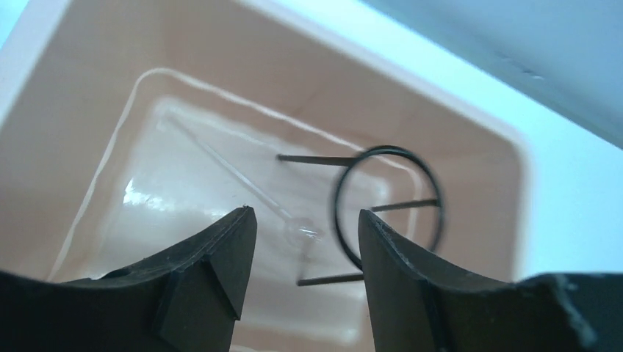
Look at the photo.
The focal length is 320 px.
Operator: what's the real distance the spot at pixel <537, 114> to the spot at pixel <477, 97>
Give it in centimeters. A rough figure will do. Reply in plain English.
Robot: The spot at pixel <537, 114> and the spot at pixel <477, 97> sit about 12 centimeters from each other.
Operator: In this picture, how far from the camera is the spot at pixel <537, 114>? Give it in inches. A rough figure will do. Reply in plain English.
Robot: Along the camera's viewing axis, the spot at pixel <537, 114> is 18 inches out.
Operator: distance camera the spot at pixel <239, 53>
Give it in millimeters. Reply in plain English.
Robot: Relative to the camera, the spot at pixel <239, 53> sits at a depth of 198 millimeters.
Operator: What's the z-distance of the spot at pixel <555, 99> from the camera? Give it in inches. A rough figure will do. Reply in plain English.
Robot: The spot at pixel <555, 99> lies at roughly 20 inches from the camera.
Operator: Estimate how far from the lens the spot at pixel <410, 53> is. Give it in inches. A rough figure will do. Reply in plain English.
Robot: The spot at pixel <410, 53> appears at a camera distance of 15 inches.
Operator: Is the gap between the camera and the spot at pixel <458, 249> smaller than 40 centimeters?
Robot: Yes
